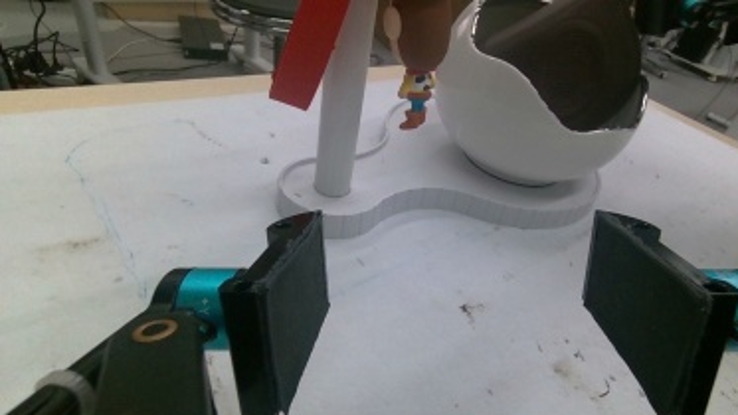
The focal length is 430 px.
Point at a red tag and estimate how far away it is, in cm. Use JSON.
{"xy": [307, 50], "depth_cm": 16.3}
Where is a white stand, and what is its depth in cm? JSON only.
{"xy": [446, 202], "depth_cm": 26.9}
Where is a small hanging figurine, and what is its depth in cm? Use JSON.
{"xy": [416, 93], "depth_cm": 18.2}
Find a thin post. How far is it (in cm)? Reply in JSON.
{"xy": [341, 109], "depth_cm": 20.5}
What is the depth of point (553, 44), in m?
0.26
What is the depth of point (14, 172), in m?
0.21
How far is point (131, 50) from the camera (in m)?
1.77
